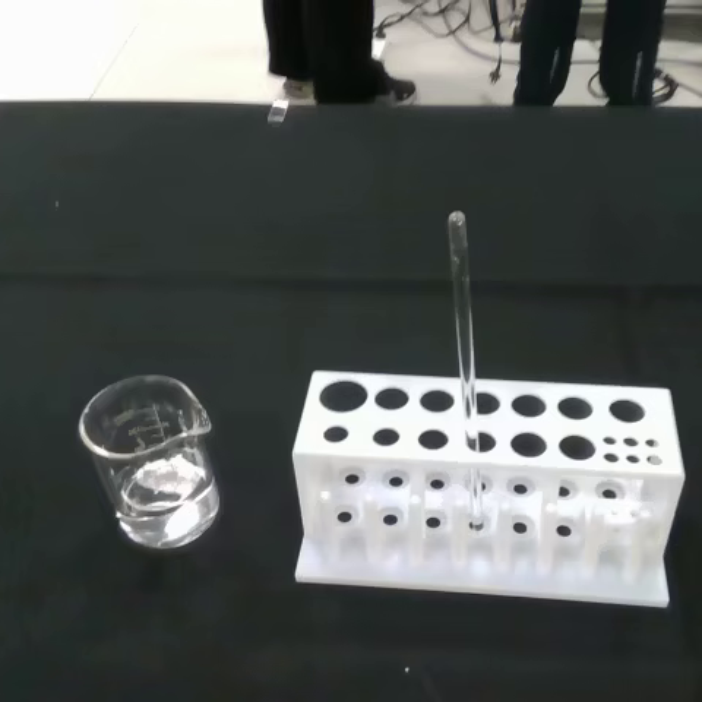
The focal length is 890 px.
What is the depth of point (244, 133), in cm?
99.2
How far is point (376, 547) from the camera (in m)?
0.556
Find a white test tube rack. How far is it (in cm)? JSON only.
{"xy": [582, 471], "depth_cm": 51.5}
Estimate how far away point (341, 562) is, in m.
0.563
